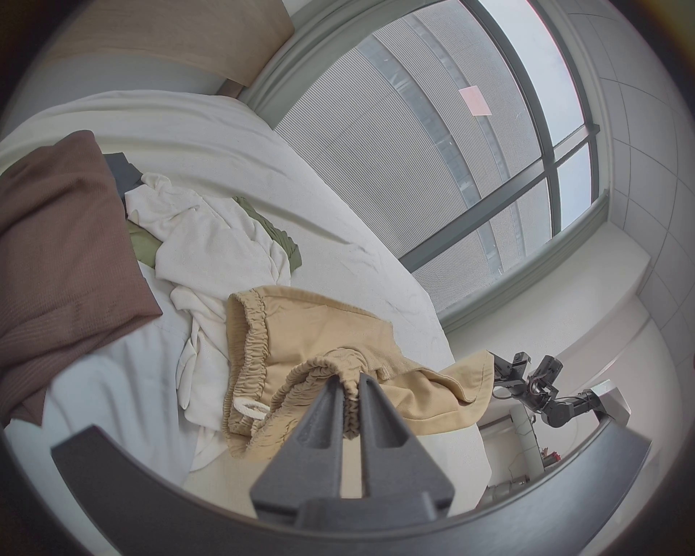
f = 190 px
From the camera, how far is the point at column 313, row 190?
(A) 69.6 centimeters
(B) 41.5 centimeters
A
From the camera, how far is the point at column 387, row 291?
(A) 70.3 centimeters
(B) 147.9 centimeters
(C) 214.5 centimeters
(D) 102.0 centimeters
A
From the camera, how far is the point at column 200, row 366?
(A) 12.3 centimeters
(B) 19.0 centimeters
A
From the camera, how far is the point at column 450, row 264?
(A) 1474.2 centimeters
(B) 679.6 centimeters
(C) 313.3 centimeters
(D) 144.4 centimeters
D
From the camera, how far is the point at column 482, row 344?
(A) 321.8 centimeters
(B) 651.7 centimeters
(C) 1319.9 centimeters
(D) 158.9 centimeters
D
From the camera, how far is the point at column 320, row 133?
(A) 215.7 centimeters
(B) 139.7 centimeters
(C) 90.5 centimeters
(D) 333.0 centimeters
C
What distance is the point at column 271, row 253 from the camera at?
(A) 42.0 centimeters
(B) 26.7 centimeters
B
